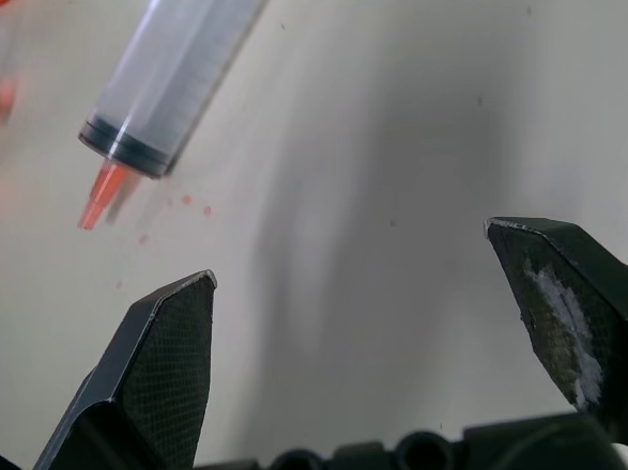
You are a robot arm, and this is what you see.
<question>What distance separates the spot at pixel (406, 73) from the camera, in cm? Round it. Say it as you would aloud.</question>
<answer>sixteen centimetres</answer>
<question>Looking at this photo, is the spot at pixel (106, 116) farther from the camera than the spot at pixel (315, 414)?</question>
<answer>yes</answer>
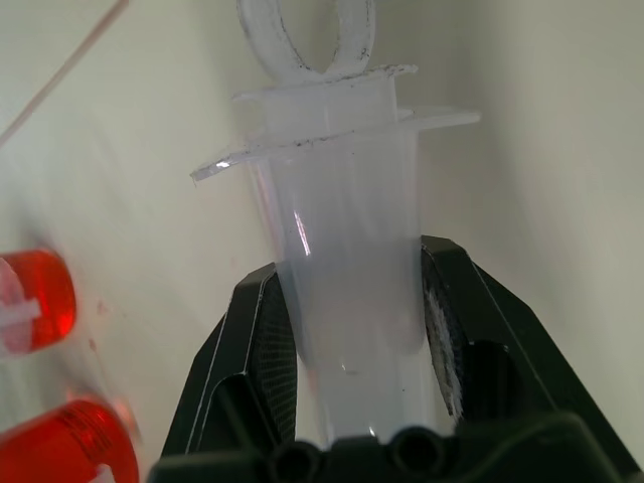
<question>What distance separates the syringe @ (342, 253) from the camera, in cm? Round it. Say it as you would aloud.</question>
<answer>eight centimetres</answer>
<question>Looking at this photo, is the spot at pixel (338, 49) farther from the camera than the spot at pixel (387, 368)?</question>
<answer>no</answer>
